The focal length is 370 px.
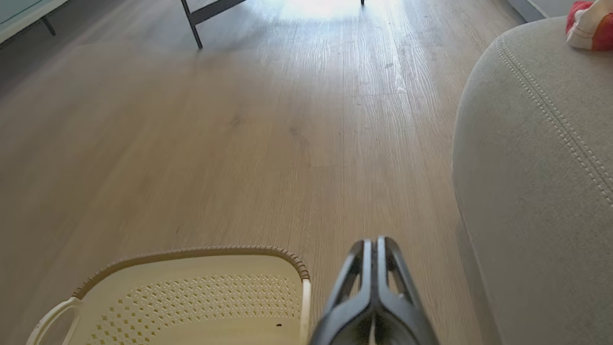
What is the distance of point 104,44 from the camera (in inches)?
65.18

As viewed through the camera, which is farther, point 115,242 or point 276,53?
point 276,53

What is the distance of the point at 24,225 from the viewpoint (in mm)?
872

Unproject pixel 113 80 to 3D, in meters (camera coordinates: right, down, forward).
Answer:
(-0.635, -0.305, 1.364)

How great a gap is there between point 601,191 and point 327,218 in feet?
1.698

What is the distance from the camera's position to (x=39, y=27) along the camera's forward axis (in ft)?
6.488

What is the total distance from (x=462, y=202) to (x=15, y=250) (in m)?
0.861

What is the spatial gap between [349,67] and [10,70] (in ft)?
4.341

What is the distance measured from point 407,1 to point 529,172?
1461mm

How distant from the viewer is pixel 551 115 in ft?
0.954

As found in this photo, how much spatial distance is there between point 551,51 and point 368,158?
502mm

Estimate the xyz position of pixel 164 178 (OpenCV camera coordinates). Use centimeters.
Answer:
(-31.8, 1.6, 90.4)

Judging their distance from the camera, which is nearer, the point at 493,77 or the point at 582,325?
the point at 582,325

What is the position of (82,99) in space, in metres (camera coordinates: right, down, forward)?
(-0.694, -0.225, 1.291)

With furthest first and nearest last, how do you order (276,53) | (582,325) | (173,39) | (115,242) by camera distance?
(173,39) > (276,53) > (115,242) > (582,325)

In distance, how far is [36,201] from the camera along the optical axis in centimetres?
92.7

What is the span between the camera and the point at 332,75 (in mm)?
1155

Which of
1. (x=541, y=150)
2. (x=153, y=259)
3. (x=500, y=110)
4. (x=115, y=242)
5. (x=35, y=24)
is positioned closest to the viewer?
(x=541, y=150)

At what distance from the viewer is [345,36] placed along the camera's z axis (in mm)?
1359

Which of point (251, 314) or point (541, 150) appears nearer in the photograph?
point (541, 150)

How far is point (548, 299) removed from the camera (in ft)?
0.862

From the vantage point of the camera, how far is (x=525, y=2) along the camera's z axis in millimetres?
1126

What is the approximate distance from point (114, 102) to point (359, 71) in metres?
0.752
